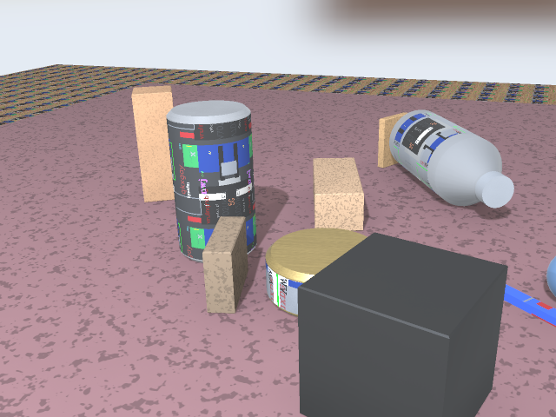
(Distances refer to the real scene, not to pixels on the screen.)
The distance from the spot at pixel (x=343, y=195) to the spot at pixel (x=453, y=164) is 4.4 inches.
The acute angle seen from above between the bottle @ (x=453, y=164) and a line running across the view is 80 degrees.
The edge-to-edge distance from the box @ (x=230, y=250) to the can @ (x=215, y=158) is 0.4 inches.
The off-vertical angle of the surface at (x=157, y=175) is 0 degrees.
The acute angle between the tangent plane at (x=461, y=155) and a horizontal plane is 45 degrees.
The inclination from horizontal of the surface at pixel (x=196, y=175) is 90 degrees.
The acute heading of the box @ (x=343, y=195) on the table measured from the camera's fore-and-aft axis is 3 degrees.
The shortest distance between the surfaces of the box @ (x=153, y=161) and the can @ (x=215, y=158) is 3.9 inches.
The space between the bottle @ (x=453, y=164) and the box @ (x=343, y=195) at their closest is 2.3 inches.
